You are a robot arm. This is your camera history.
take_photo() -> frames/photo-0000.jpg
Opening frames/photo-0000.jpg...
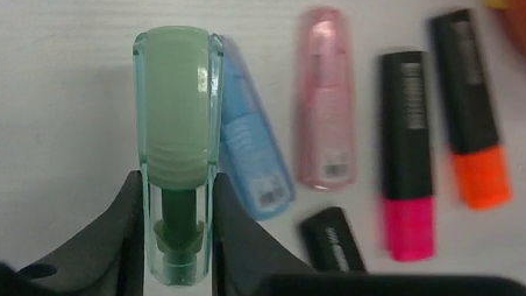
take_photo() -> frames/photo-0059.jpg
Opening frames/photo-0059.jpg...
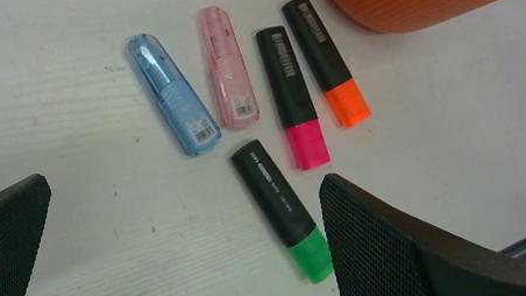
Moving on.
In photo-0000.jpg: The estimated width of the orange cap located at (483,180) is 2.5 centimeters.
